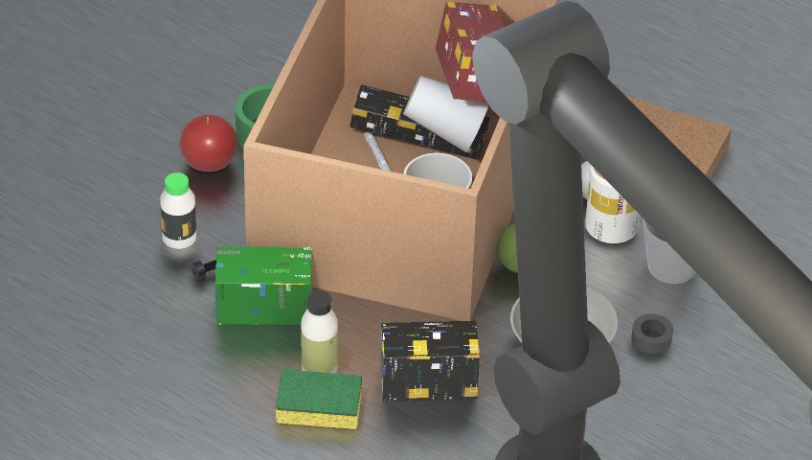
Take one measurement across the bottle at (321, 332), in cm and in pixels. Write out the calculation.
Physical span ≈ 4.3 cm
Edge pixels: (302, 332), (337, 332)
Span in the image = 337 − 302 = 35 px
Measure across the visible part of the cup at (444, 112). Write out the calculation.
Physical span ≈ 10.0 cm
Edge pixels: (410, 96), (478, 128)
Span in the image = √((478 − 410)² + (128 − 96)²) = 75 px
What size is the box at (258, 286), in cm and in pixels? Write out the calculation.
Physical span ≈ 12.0 cm
Edge pixels: (215, 286), (311, 286)
Span in the image = 311 − 215 = 96 px
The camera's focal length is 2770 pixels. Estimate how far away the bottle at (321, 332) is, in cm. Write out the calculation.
Distance = focal length × physical span / span in the image = 2770 × 4.3 / 35 = 340.3 cm
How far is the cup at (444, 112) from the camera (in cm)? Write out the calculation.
Distance = focal length × physical span / span in the image = 2770 × 10.0 / 75 = 369.3 cm
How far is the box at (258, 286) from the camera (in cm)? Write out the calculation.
Distance = focal length × physical span / span in the image = 2770 × 12.0 / 96 = 346.2 cm
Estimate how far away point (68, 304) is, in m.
3.533
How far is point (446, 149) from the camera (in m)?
3.742
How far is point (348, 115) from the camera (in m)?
3.803
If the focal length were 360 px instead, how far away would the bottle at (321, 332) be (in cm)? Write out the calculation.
Distance = focal length × physical span / span in the image = 360 × 4.3 / 35 = 44.2 cm
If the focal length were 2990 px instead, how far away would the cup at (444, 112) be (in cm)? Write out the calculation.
Distance = focal length × physical span / span in the image = 2990 × 10.0 / 75 = 398.7 cm
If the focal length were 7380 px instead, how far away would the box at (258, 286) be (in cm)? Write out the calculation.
Distance = focal length × physical span / span in the image = 7380 × 12.0 / 96 = 922.5 cm
